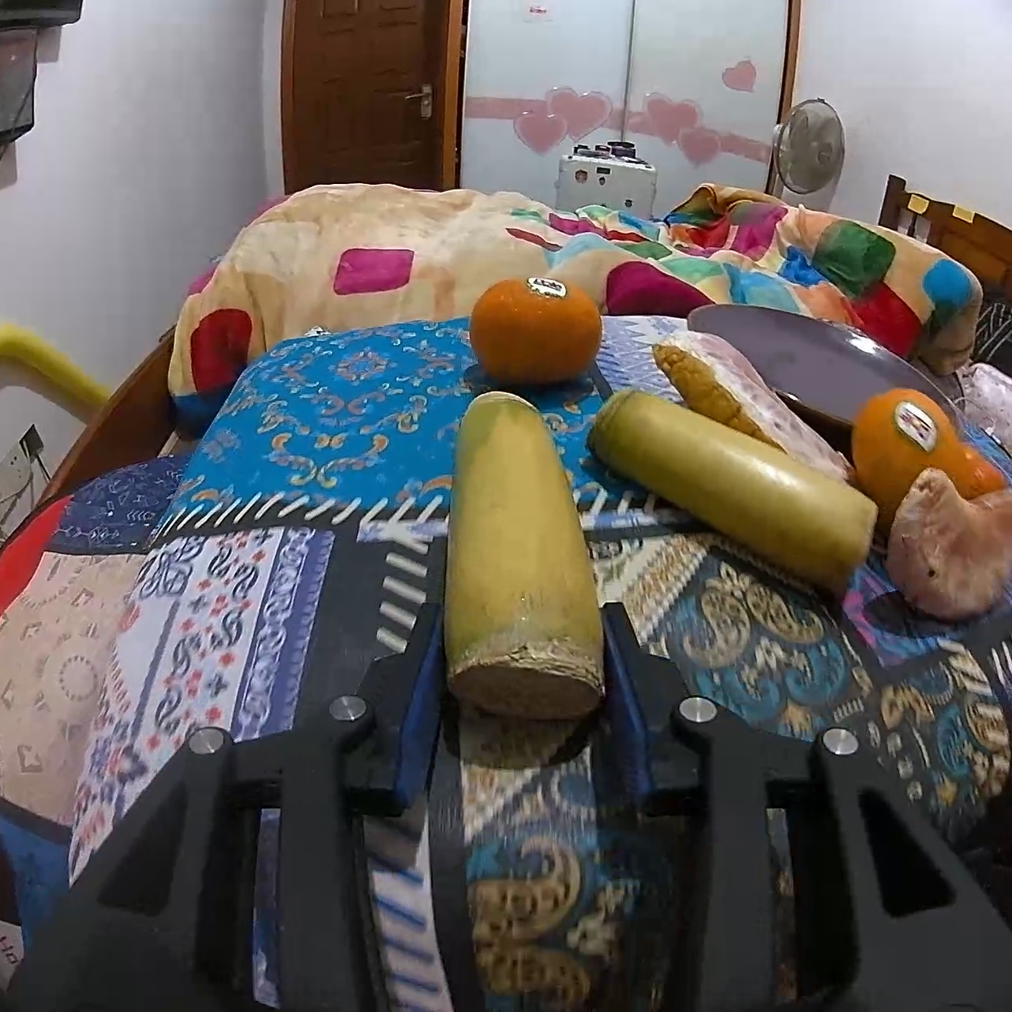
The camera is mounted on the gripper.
Query: How much jaw opening does the larger orange at column 534, row 329 require? Measure in centimetres.
Result: Maybe 6.4 cm.
Query: Looking at this photo, what's the depth of the colourful blanket at column 336, row 258? Measure in centimetres.
Result: About 51.1 cm.
Query: Straight-line distance, the colourful blanket at column 336, row 258 to the larger orange at column 534, row 329? Measure in centimetres.
Result: It comes to 43.4 cm.
